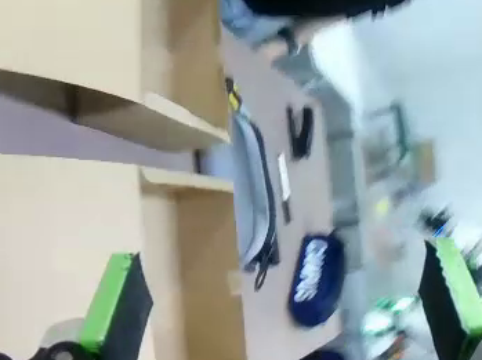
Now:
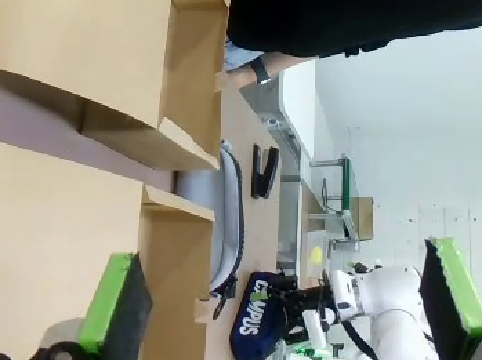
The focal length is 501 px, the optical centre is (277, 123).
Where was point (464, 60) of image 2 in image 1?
out of view
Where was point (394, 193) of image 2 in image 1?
[453, 133]
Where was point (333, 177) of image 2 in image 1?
[390, 125]
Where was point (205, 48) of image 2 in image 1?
[201, 24]
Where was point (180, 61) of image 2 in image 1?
[179, 39]
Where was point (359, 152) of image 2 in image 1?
[413, 95]
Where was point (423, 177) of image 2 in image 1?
[479, 112]
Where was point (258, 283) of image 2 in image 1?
[313, 244]
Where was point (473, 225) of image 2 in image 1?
out of view
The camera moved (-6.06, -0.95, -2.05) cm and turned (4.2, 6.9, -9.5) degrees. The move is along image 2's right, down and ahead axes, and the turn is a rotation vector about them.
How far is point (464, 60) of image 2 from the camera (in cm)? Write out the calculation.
Match in image 1: out of view, so can't triangulate
Depth by eye ≈ 307.1 cm
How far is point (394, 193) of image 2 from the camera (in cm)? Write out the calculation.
Match in image 1: (453, 133)
Lens distortion: too large to triangulate
Depth by eye ≈ 358.4 cm
